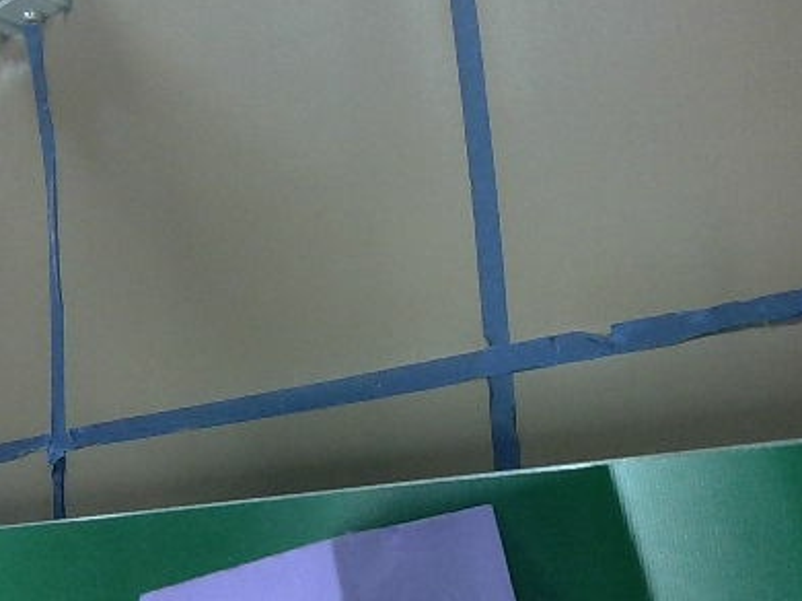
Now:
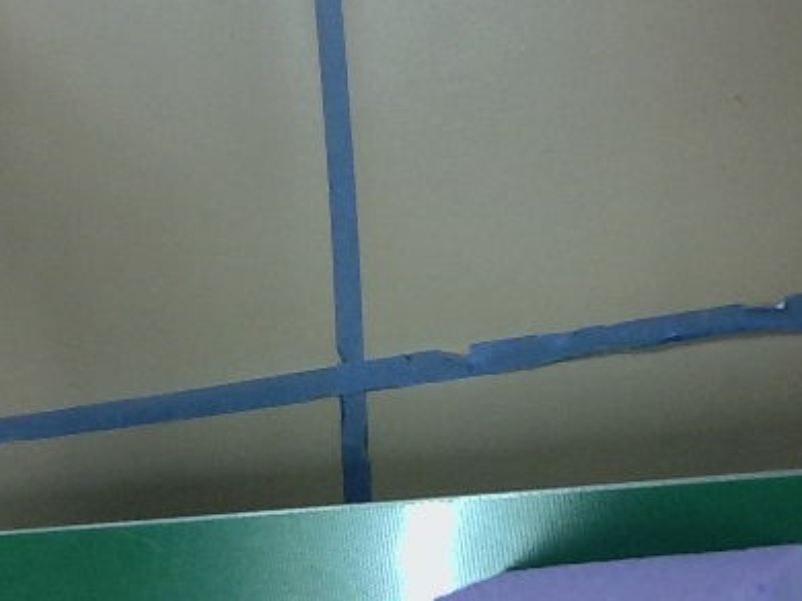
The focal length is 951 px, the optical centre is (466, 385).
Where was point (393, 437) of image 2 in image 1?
[541, 414]
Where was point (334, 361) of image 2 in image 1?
[481, 345]
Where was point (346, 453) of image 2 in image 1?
[496, 431]
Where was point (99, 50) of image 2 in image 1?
[251, 68]
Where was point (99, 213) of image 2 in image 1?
[257, 218]
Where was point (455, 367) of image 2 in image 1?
[598, 346]
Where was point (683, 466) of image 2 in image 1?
out of view
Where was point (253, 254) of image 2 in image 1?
[402, 249]
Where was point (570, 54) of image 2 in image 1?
[699, 45]
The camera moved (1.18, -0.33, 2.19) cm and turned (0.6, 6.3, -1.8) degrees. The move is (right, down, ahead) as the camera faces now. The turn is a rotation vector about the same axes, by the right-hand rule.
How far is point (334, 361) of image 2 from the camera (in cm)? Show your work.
In image 1: (481, 345)
Lens distortion: small
Corrected for the turn = (481, 345) rotated by (-0.6, -6.3, 1.8) degrees = (377, 354)
Disparity in x = 377 - 334 = 43 px
Pixels from centre = 377 - 466 = -89 px
Depth = (focal length · move right - pixels from centre · move ahead) / disparity = (951 · 1.18 - (-89) · 2.19) / 43 = (1122.18 - (-194.91)) / 43 = 1317.09 / 43 = 30.6 cm
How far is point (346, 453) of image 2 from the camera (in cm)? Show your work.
In image 1: (496, 431)
Lens distortion: small
Corrected for the turn = (496, 431) rotated by (-0.6, -6.3, 1.8) degrees = (390, 440)
Disparity in x = 390 - 346 = 44 px
Pixels from centre = 390 - 466 = -76 px
Depth = (focal length · move right - pixels from centre · move ahead) / disparity = (951 · 1.18 - (-76) · 2.19) / 44 = (1122.18 - (-166.44)) / 44 = 1288.62 / 44 = 29.3 cm
